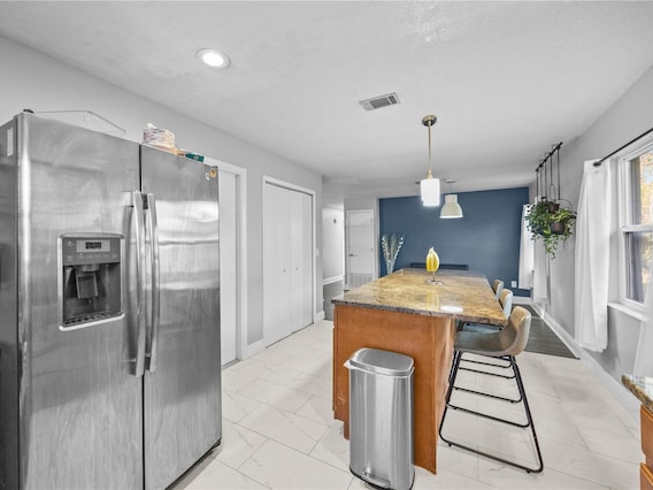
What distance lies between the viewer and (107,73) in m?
1.84

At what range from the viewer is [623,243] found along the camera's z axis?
2.64 metres

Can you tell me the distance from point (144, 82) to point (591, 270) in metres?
3.99

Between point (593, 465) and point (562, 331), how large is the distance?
108 inches

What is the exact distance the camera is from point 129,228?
1276 mm

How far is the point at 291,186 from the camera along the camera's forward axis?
4028mm

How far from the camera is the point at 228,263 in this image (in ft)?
10.00

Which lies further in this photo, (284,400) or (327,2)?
(284,400)

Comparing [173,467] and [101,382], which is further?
[173,467]

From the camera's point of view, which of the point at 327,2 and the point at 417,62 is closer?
the point at 327,2

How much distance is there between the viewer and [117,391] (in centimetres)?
124

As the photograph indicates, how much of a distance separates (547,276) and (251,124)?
16.5 ft

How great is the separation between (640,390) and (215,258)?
1800 millimetres

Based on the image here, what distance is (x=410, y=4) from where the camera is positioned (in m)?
1.41

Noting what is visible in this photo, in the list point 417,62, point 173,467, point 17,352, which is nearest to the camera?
point 17,352

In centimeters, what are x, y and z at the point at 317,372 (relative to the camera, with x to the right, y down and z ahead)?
(-10, 128, 292)

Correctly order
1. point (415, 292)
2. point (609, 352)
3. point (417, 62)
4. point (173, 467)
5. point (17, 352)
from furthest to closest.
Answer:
point (609, 352), point (415, 292), point (417, 62), point (173, 467), point (17, 352)

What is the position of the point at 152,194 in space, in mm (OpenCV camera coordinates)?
(-827, -236, 1333)

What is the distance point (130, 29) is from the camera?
148 centimetres

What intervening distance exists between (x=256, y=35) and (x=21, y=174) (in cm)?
128

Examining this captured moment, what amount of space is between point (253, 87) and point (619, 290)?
3526 millimetres

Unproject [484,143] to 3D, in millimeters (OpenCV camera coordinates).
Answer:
(1845, -1195, 3499)

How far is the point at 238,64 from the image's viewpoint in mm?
1825
